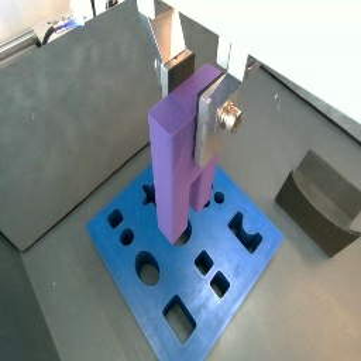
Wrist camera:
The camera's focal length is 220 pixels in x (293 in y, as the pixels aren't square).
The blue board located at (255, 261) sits 0.33 meters from the camera.
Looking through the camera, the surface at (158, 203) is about 0.18 meters away.
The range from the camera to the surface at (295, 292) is 0.36 meters.
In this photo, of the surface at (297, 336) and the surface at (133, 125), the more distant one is the surface at (133, 125).
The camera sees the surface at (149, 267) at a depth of 0.38 meters.
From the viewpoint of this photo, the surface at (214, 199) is 0.40 meters away.
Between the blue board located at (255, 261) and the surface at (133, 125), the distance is 0.31 meters.
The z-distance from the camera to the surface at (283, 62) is 0.07 meters.
